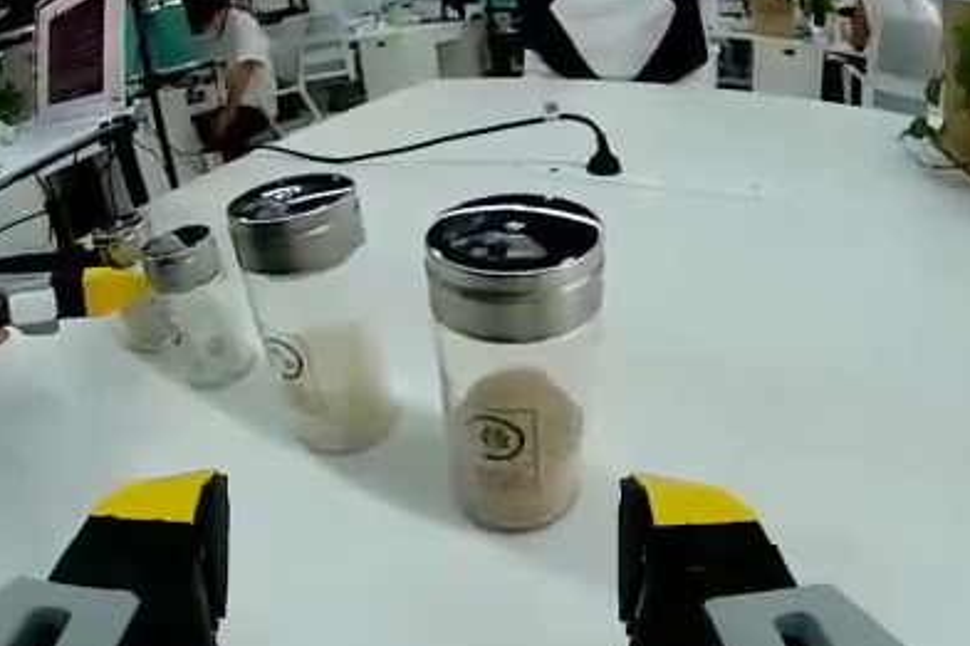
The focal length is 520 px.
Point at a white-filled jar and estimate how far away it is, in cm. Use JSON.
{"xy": [513, 258], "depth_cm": 13.7}
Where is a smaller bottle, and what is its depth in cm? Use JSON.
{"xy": [206, 315], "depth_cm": 26.5}
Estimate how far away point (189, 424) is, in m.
0.255
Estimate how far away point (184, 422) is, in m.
0.257
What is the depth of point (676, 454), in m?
0.200
